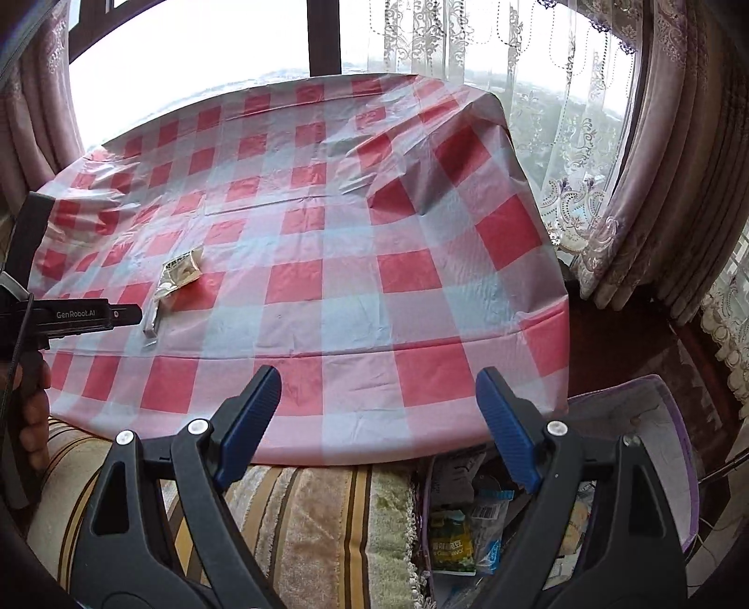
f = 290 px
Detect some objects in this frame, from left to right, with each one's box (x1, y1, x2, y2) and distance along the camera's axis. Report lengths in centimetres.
1. red checkered tablecloth: [30, 75, 568, 465]; 31.6 cm
2. small beige snack packet: [154, 246, 203, 300]; 26.6 cm

